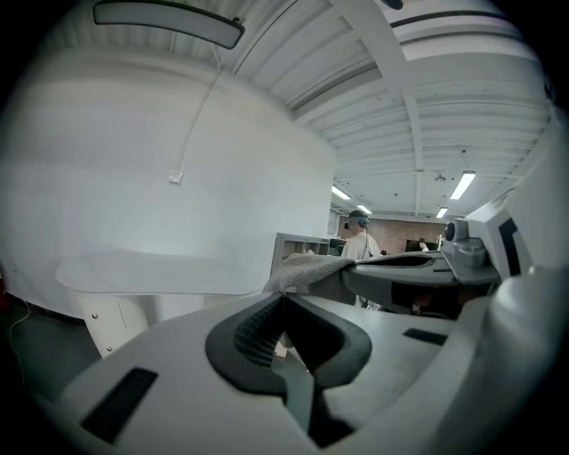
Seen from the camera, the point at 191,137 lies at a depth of 2.7 ft.
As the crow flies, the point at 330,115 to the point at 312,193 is 3.5 ft.
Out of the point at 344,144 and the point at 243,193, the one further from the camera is the point at 344,144.
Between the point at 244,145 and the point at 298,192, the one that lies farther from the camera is the point at 298,192.
